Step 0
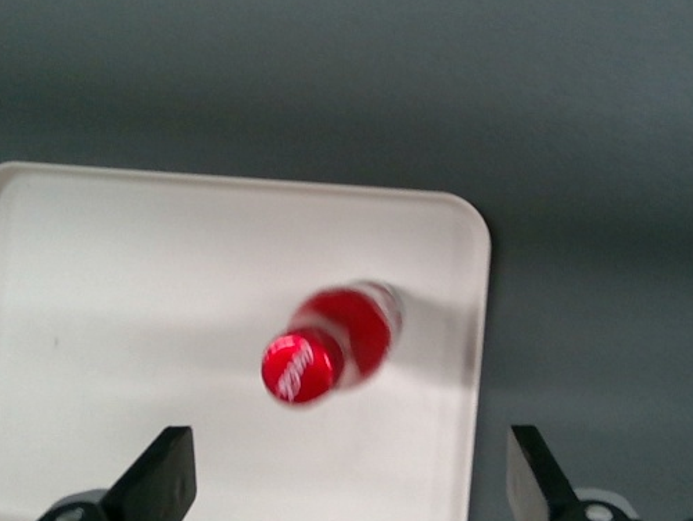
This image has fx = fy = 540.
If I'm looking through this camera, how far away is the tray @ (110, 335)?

Approximately 40.2 cm

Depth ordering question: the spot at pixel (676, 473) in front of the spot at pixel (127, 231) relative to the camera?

Yes

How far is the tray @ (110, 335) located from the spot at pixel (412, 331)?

Approximately 22.1 cm

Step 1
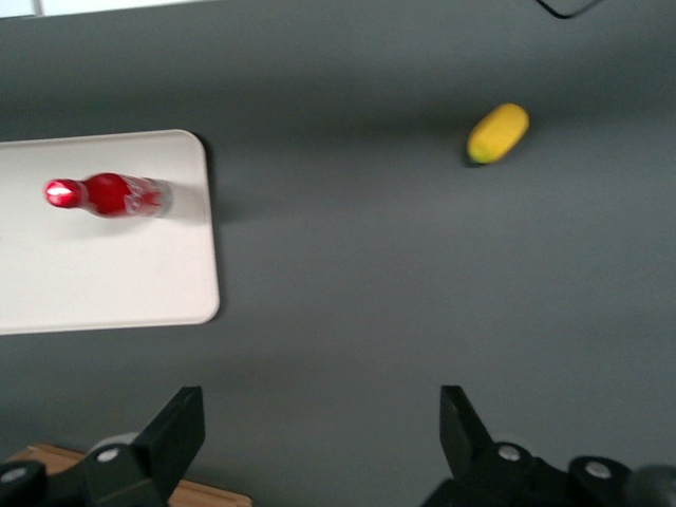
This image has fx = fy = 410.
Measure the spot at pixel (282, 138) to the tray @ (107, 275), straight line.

Approximately 31.5 cm

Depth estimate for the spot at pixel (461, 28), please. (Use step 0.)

Approximately 36.4 cm

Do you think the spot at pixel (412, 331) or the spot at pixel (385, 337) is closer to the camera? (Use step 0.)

The spot at pixel (385, 337)

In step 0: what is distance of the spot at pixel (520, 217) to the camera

Approximately 35.7 cm

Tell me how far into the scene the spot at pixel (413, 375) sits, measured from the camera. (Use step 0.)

Approximately 36.6 cm

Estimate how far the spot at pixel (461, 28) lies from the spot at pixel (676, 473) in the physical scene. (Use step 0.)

Approximately 33.3 cm

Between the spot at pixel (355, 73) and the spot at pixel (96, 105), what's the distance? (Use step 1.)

Approximately 35.5 cm

